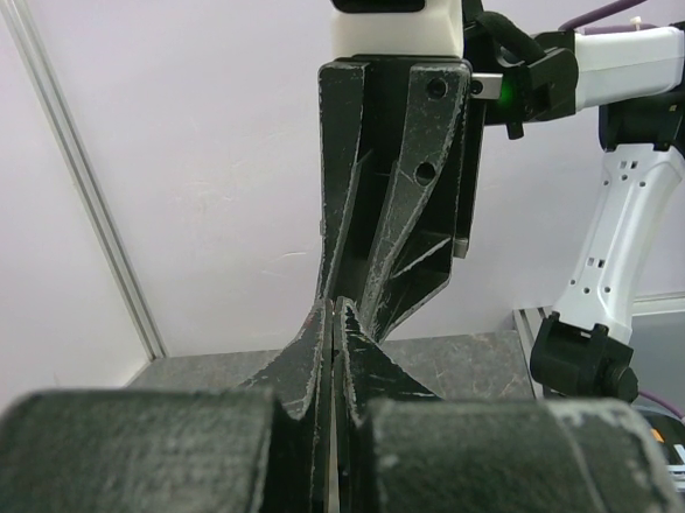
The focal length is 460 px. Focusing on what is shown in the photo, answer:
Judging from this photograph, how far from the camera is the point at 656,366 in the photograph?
0.59 metres

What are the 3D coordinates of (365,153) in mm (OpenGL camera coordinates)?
(10, 44, -194)

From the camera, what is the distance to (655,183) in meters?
0.43

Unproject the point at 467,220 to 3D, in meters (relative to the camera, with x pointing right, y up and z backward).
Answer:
(0.062, 0.018, -0.229)

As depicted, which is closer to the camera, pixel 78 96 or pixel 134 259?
pixel 78 96

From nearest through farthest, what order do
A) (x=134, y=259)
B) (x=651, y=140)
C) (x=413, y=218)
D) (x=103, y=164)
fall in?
(x=413, y=218)
(x=651, y=140)
(x=103, y=164)
(x=134, y=259)

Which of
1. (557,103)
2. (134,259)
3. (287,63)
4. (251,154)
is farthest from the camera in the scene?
(134,259)

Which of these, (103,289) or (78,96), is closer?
(78,96)

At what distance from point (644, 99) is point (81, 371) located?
908 millimetres

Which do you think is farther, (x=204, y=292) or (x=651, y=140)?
(x=204, y=292)

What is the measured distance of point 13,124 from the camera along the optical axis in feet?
2.39

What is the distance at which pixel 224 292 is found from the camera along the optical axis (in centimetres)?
89.2

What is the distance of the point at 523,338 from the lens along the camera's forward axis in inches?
28.10

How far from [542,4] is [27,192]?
0.84 meters

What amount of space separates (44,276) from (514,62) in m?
0.78

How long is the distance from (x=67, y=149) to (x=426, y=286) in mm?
834

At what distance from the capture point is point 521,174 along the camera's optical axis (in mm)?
704

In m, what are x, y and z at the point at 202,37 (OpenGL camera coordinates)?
(-0.223, 0.349, -0.721)

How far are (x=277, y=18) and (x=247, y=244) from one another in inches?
15.01

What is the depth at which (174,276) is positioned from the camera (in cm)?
90.3

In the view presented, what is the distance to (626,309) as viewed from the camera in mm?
435

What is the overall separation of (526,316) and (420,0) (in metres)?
0.68

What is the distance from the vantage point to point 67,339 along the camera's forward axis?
0.78 m
